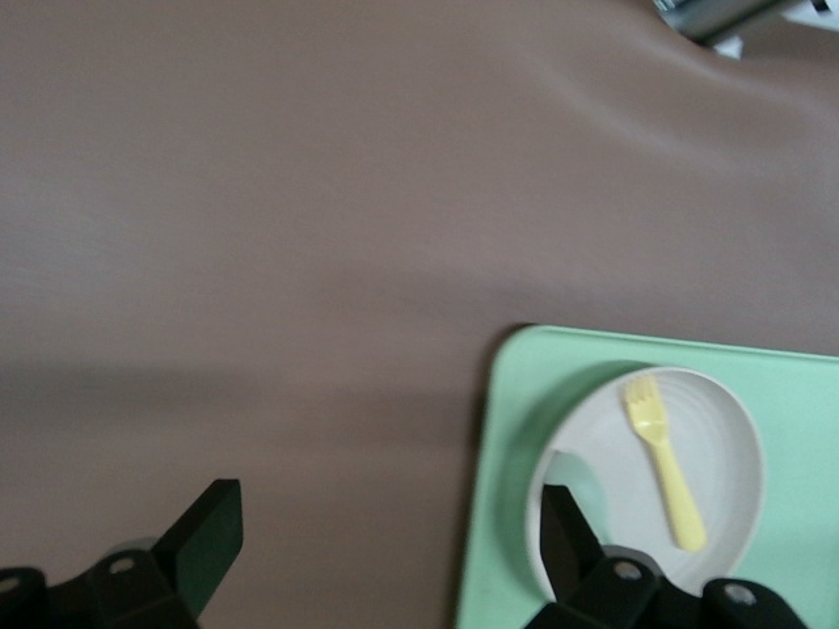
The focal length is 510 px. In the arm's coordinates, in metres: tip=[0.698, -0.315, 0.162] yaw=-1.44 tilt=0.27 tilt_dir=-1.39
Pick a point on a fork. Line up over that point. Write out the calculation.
Fork: at (643, 399)
Where the gripper would land: (339, 401)
Gap right in the picture ≈ 0.215 m
Gap up in the picture ≈ -0.013 m
Picture right, in the arm's axes = (cos(yaw), sin(yaw)) = (cos(-1.44), sin(-1.44)) = (0.130, -0.991)
Picture up, in the arm's axes = (-sin(yaw), cos(yaw)) = (0.991, 0.130)
Move = gap right × picture right + gap up × picture up = 0.215 × (0.130, -0.991) + (-0.013) × (0.991, 0.130) = (0.015, -0.215) m
Target = tip + move = (0.698, -0.315) + (0.015, -0.215) = (0.713, -0.530) m
Length of the move = √(0.015² + (-0.215)²) = 0.216 m
Lined up to begin with (within 0.02 m)? 0.216 ≥ 0.02, so no
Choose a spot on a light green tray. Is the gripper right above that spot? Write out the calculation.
Light green tray: at (546, 367)
Where the gripper would land: (339, 401)
Gap right in the picture ≈ 0.141 m
Gap up in the picture ≈ 0.014 m
Picture right, in the arm's axes = (cos(yaw), sin(yaw)) = (cos(-1.44), sin(-1.44)) = (0.130, -0.991)
Picture up, in the arm's axes = (-sin(yaw), cos(yaw)) = (0.991, 0.130)
Move = gap right × picture right + gap up × picture up = 0.141 × (0.130, -0.991) + 0.014 × (0.991, 0.130) = (0.032, -0.138) m
Target = tip + move = (0.698, -0.315) + (0.032, -0.138) = (0.730, -0.453) m
Length of the move = √(0.032² + (-0.138)²) = 0.142 m
Lined up (within 0.02 m)? 0.142 ≥ 0.02, so no
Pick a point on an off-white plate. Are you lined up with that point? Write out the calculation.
Off-white plate: at (715, 439)
Where the gripper would land: (339, 401)
Gap right in the picture ≈ 0.287 m
Gap up in the picture ≈ -0.052 m
Picture right, in the arm's axes = (cos(yaw), sin(yaw)) = (cos(-1.44), sin(-1.44)) = (0.130, -0.991)
Picture up, in the arm's axes = (-sin(yaw), cos(yaw)) = (0.991, 0.130)
Move = gap right × picture right + gap up × picture up = 0.287 × (0.130, -0.991) + (-0.052) × (0.991, 0.130) = (-0.014, -0.291) m
Target = tip + move = (0.698, -0.315) + (-0.014, -0.291) = (0.684, -0.606) m
Length of the move = √((-0.014)² + (-0.291)²) = 0.291 m
Lined up (within 0.02 m)? 0.291 ≥ 0.02, so no
